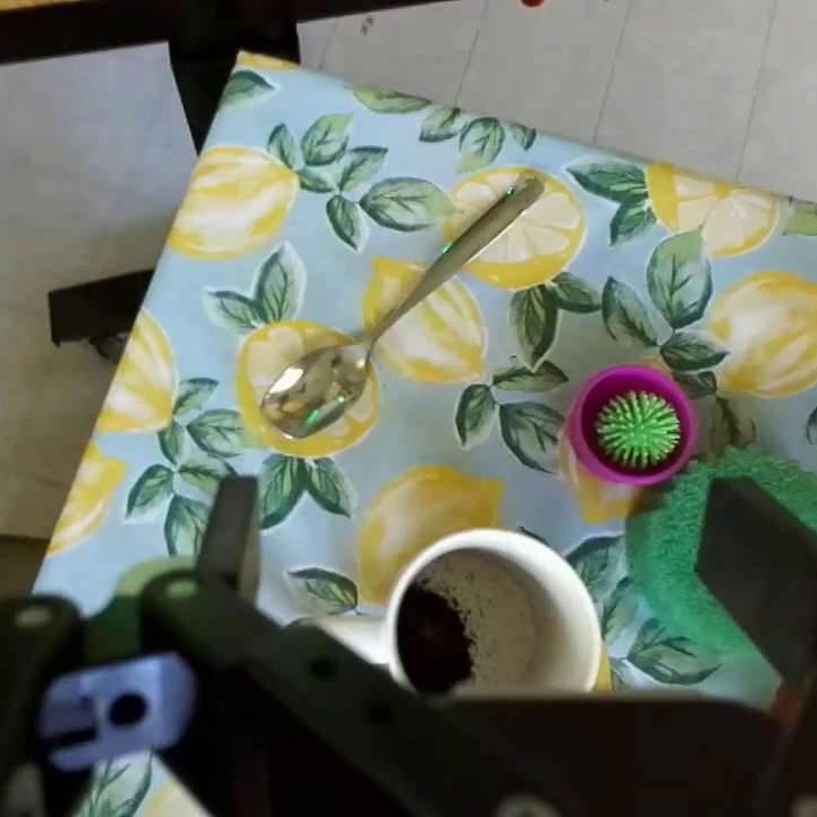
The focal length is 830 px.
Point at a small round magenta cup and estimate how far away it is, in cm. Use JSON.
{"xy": [615, 381], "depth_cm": 41.5}
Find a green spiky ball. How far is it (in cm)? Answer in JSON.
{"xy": [636, 427], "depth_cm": 40.9}
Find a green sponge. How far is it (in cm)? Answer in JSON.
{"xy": [660, 537], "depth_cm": 39.0}
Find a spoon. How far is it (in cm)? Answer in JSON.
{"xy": [318, 387], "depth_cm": 42.0}
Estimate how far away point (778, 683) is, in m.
0.408
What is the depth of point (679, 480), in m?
0.399
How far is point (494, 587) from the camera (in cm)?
41.1
